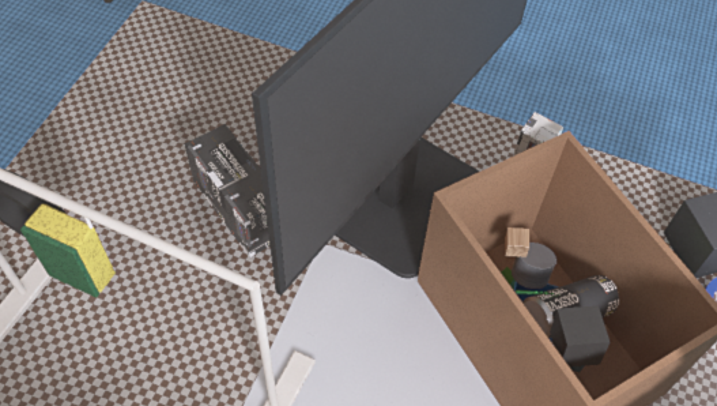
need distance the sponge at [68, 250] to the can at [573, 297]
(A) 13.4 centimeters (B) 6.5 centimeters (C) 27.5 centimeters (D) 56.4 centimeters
(D) 56.4 centimeters
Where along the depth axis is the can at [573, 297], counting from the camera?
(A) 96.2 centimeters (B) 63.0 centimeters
(A) 96.2 centimeters
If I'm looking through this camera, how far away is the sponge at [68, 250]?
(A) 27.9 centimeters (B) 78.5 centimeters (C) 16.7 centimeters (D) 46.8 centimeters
(B) 78.5 centimeters
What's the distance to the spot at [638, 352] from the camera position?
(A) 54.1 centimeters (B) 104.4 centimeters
(B) 104.4 centimeters
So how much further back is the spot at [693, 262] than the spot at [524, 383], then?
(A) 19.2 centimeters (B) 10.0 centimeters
(A) 19.2 centimeters
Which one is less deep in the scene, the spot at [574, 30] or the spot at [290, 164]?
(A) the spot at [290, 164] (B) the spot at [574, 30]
(A) the spot at [290, 164]
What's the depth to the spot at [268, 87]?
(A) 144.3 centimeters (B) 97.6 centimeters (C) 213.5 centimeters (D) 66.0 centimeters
(D) 66.0 centimeters
